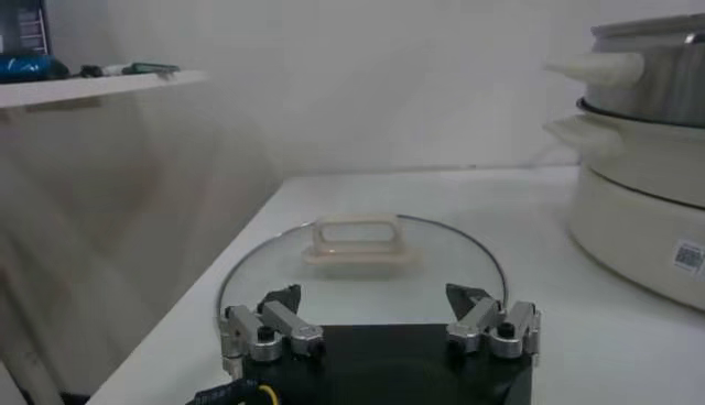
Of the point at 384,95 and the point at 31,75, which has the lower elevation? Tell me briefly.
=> It's the point at 384,95.
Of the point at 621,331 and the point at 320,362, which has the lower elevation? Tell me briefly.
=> The point at 621,331 is lower.
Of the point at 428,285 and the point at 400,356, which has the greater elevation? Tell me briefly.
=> The point at 400,356 is higher.
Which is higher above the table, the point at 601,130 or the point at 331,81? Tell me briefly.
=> It's the point at 331,81.
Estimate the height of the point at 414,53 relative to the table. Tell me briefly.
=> It's 20.4 centimeters up.
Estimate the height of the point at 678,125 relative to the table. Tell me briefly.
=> Its height is 14.9 centimeters.
